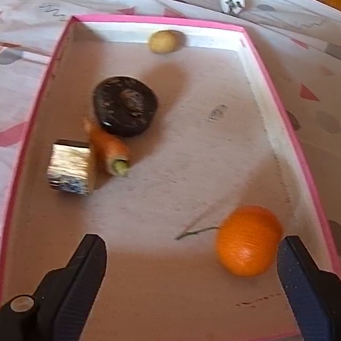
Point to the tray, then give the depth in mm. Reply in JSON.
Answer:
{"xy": [303, 167], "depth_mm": 209}

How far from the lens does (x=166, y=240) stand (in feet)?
0.64

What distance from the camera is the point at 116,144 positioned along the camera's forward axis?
209 mm

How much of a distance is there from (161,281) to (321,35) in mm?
421

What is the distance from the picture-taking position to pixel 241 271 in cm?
16.7

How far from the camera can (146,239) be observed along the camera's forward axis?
0.639ft

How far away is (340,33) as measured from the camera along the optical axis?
0.42 meters

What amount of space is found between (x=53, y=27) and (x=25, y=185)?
22.7 centimetres

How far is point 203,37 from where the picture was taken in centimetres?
32.2

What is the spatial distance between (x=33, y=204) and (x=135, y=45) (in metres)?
0.20

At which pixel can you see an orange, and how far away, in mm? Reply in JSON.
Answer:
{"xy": [248, 247], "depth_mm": 162}

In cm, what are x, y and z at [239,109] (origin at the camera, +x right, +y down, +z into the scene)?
(6.0, -5.3, 27.6)

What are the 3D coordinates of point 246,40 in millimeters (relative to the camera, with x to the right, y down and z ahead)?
(77, -133, 305)

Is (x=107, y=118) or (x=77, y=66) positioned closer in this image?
(x=107, y=118)

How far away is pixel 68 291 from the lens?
8.2cm

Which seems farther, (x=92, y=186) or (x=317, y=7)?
(x=317, y=7)

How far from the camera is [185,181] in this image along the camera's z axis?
22.4cm

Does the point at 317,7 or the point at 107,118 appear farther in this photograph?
the point at 317,7

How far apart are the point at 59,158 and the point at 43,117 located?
0.06m
